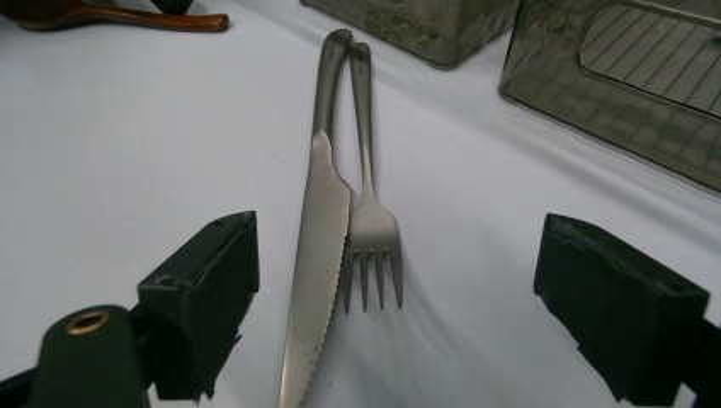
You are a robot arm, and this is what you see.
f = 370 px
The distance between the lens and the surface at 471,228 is 0.151 metres.
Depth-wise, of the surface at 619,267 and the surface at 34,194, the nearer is the surface at 619,267.
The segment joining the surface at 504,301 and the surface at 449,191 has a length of 0.053 metres.
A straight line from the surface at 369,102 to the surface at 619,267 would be 0.155 metres long.
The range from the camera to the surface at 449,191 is 0.164 metres.
